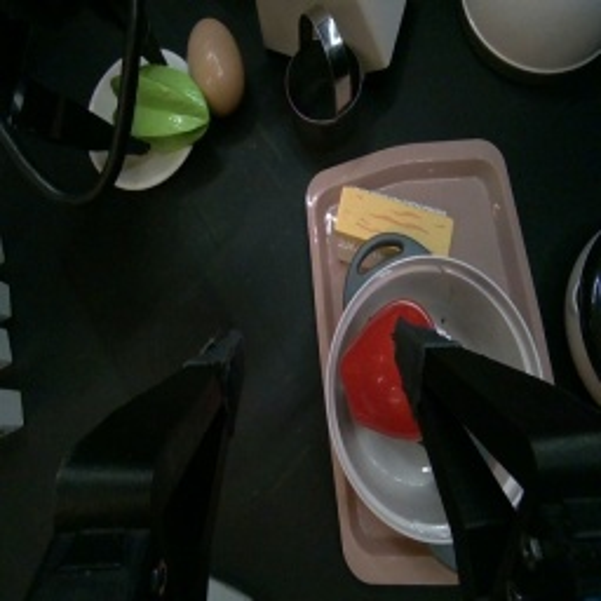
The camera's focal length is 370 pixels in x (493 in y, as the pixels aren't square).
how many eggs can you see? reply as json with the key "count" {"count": 1}
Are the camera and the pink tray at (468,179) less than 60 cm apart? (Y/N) Y
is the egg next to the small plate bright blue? no, the egg is brown.
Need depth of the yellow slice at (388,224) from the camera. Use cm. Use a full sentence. In this image, the depth of the yellow slice at (388,224) is roughly 24.2 cm.
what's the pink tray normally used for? carrying or serving food and dishes
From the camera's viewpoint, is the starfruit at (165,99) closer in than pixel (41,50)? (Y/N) Y
